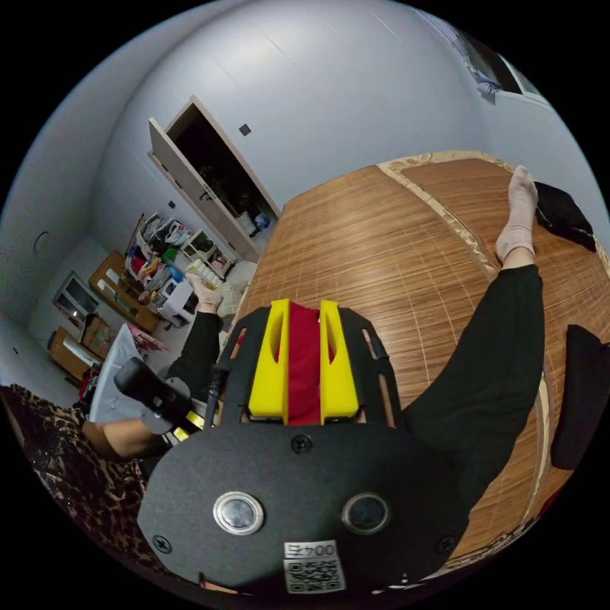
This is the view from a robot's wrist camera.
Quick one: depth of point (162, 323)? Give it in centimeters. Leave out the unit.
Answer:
327.2
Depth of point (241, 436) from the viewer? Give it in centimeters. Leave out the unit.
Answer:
4.5
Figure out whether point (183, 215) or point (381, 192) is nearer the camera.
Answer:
point (381, 192)
